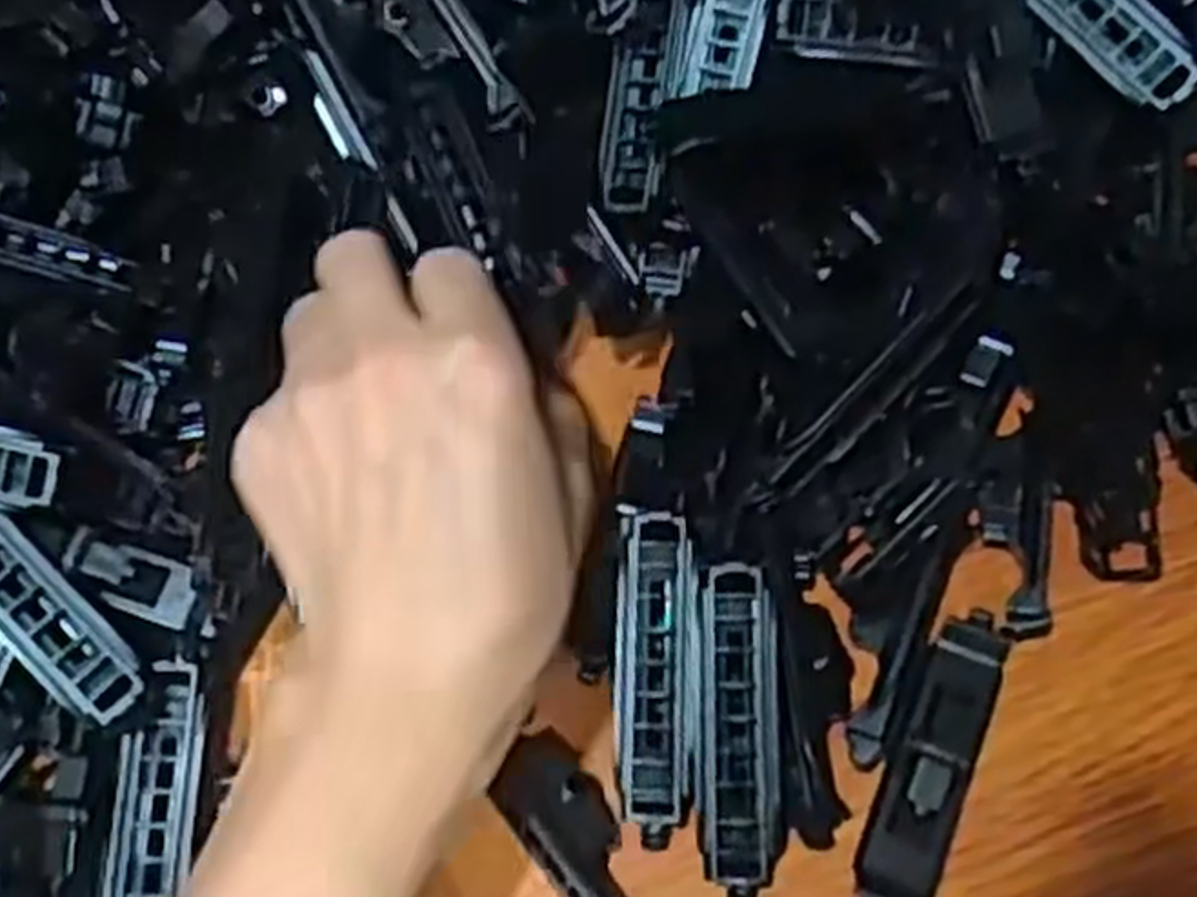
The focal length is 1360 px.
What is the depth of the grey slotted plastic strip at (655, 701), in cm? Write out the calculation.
Edge pixels: (655, 510), (652, 848)
True size ≈ 8.4 cm
Apparent size = √((655 − 652)² + (848 − 510)²) = 338 px
Distance = focal length × true size ÷ apparent size = 1360 × 8.4 ÷ 338 = 33.8 cm
